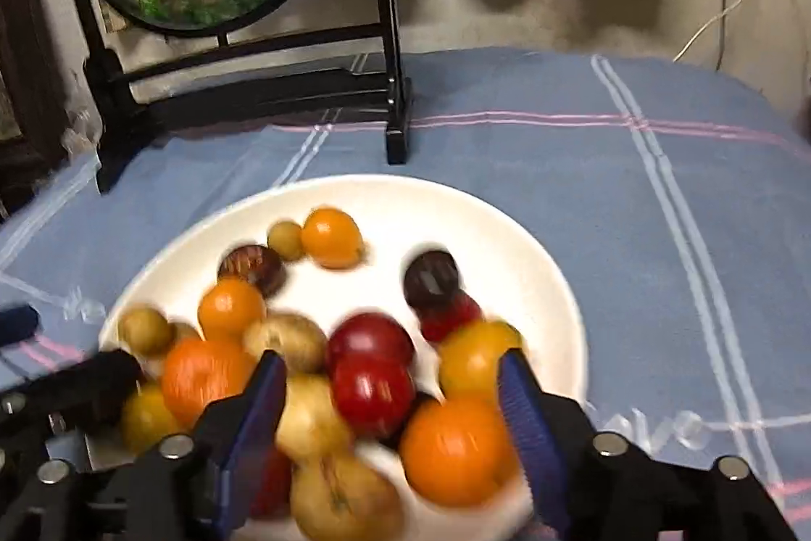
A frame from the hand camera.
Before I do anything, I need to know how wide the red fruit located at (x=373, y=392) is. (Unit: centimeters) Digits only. 3
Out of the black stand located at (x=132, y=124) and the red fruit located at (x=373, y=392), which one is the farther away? black stand
